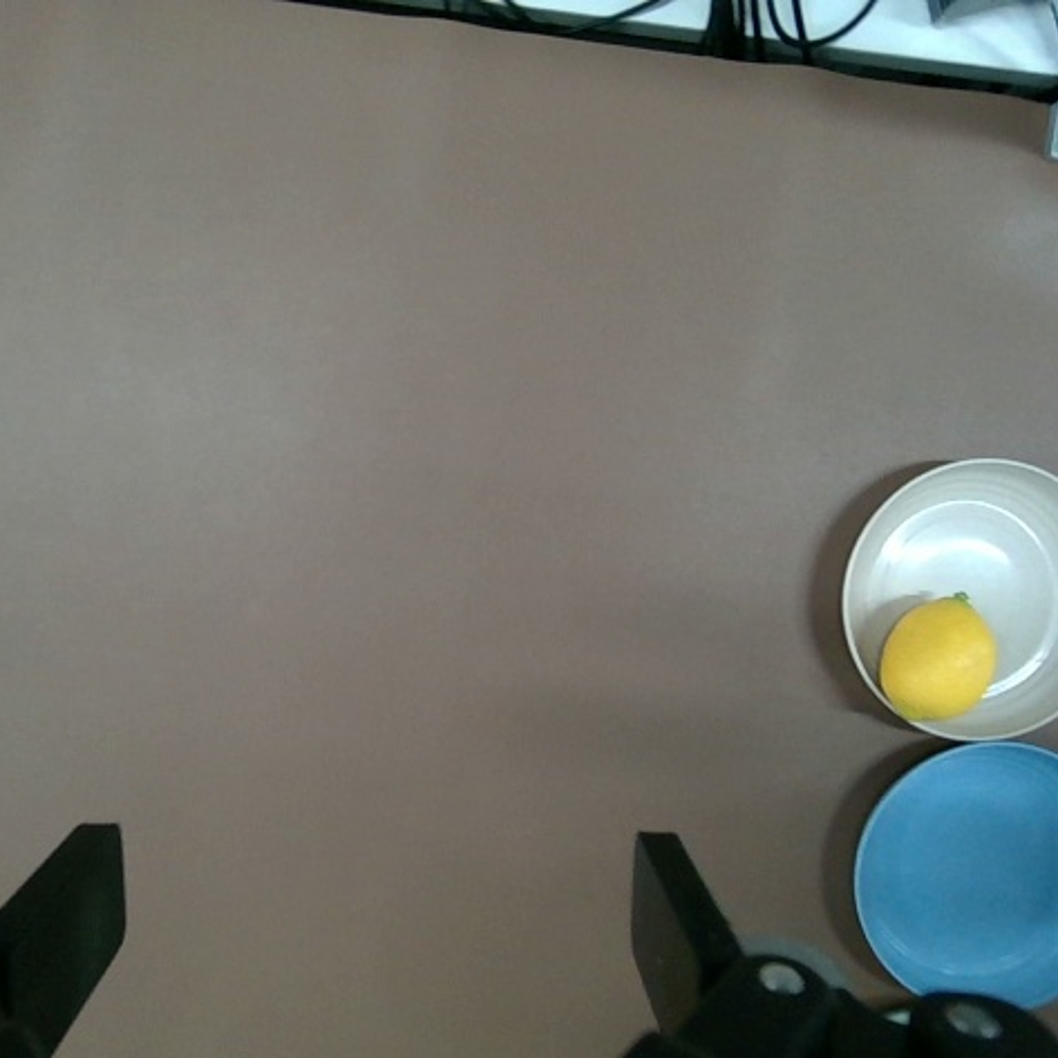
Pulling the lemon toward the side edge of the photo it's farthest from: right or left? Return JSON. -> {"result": "left"}
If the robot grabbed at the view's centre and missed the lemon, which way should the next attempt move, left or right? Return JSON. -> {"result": "right"}
